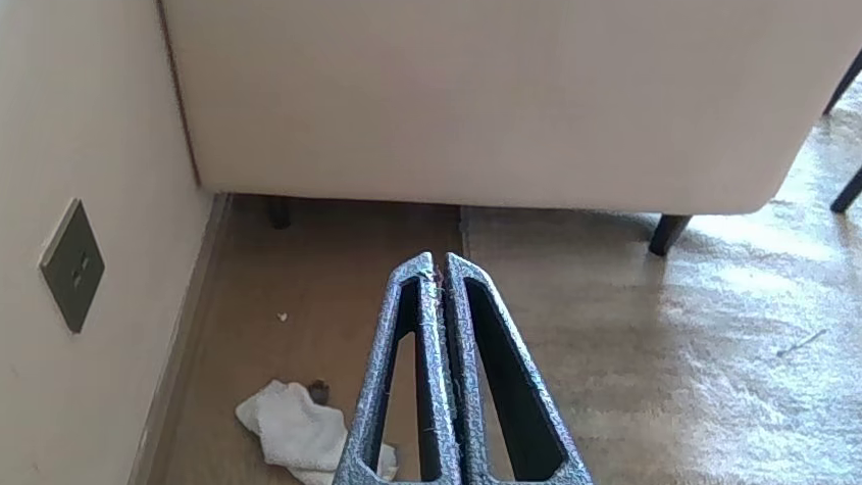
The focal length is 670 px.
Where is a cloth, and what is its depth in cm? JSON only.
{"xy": [296, 427], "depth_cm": 85.9}
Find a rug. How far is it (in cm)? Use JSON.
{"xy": [791, 366], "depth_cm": 98.3}
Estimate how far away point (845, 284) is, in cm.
110.3
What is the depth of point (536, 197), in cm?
96.5
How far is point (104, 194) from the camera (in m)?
0.638
